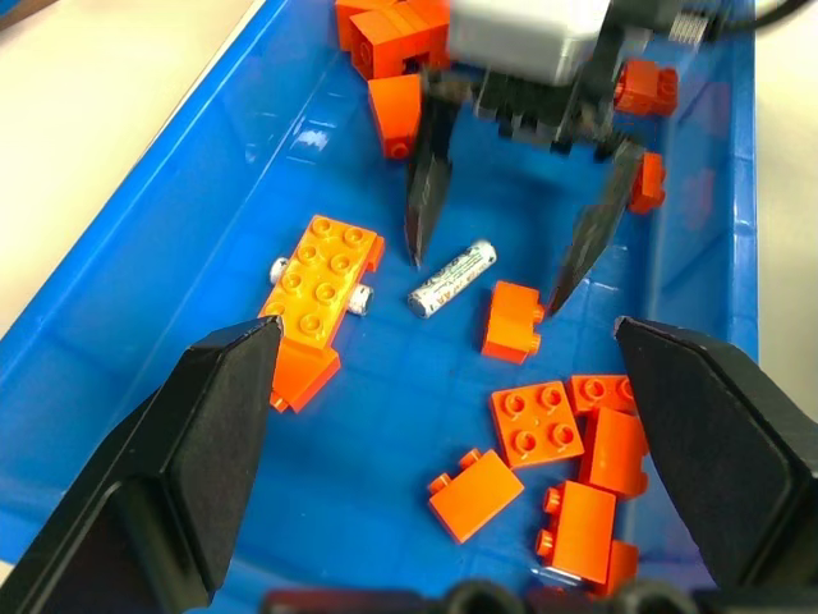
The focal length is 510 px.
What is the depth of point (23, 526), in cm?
12.5
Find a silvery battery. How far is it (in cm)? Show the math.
Location: (462, 271)
Edge pixels: (413, 311), (492, 247)
Size in the image = √((492 − 413)² + (311 − 247)²) = 102 px
Real size ≈ 4.4 cm
Distance from the camera = focal length × real size ÷ size in the image = 510 × 4.4 ÷ 102 = 22.0 cm
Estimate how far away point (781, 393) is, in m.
0.07
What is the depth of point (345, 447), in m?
0.19
